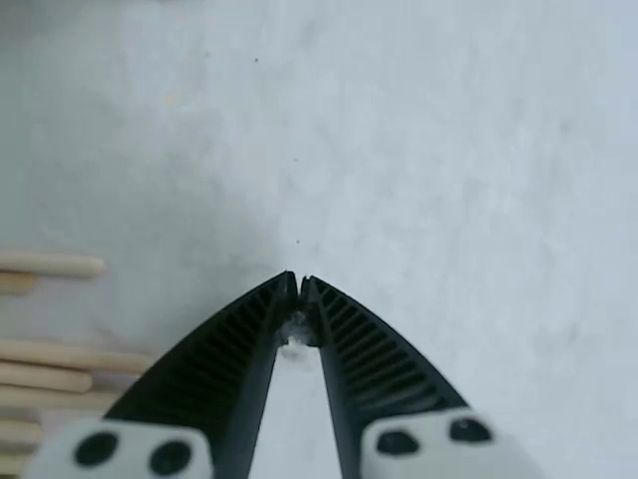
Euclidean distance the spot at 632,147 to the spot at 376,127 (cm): 12.5
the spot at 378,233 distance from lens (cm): 18.1
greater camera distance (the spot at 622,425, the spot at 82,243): spot at 622,425
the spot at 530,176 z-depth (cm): 19.7
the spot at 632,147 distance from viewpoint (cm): 20.9
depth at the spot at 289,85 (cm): 17.5
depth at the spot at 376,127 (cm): 18.2
